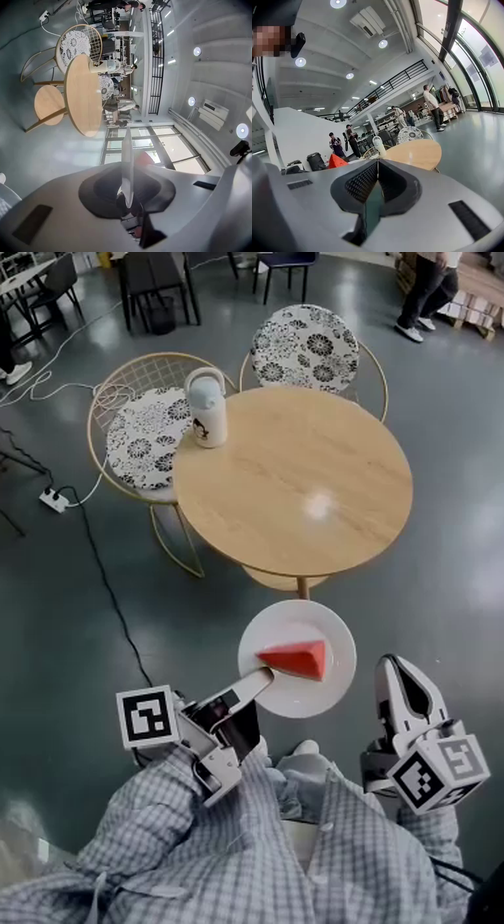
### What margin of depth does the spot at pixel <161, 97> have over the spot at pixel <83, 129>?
405 cm

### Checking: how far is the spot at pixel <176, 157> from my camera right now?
260 cm

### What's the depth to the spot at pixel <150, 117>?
469 cm

